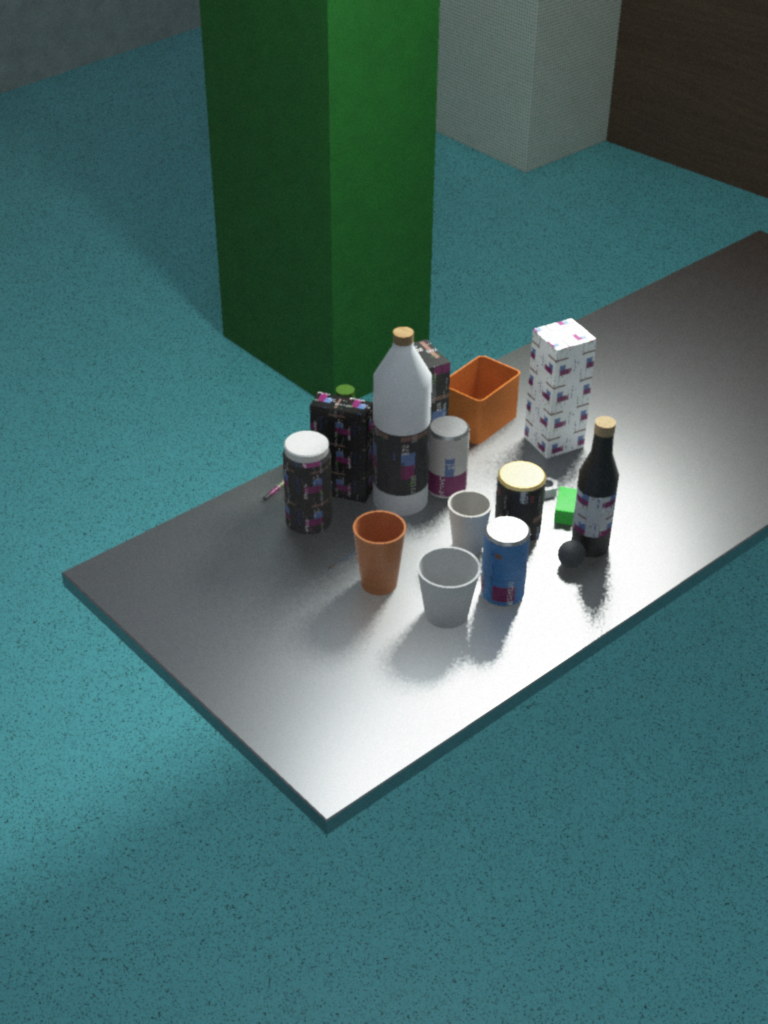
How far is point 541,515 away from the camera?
2193 millimetres

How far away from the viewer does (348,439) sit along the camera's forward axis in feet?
7.273

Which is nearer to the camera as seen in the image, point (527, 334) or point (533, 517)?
point (533, 517)

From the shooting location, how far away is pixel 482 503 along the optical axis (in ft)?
7.132

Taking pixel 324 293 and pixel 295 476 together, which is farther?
pixel 324 293

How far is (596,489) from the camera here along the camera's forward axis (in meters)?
2.103

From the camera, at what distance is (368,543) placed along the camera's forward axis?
80.28 inches

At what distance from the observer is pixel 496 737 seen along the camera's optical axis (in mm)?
2881

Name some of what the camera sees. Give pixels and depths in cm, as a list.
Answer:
- jar (307,482): 215.1 cm

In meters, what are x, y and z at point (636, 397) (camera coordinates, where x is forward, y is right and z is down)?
(2.530, 0.447, -0.203)

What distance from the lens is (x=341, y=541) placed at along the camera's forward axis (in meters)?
2.209

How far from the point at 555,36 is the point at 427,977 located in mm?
3314

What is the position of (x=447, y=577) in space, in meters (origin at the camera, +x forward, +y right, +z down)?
(2.083, 0.093, 0.096)

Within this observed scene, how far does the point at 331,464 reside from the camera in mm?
2257

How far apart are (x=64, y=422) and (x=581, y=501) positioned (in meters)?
1.980

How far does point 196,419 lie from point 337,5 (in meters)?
1.135

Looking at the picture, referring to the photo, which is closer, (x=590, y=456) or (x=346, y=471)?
(x=590, y=456)

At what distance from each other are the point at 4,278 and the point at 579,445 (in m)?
2.510
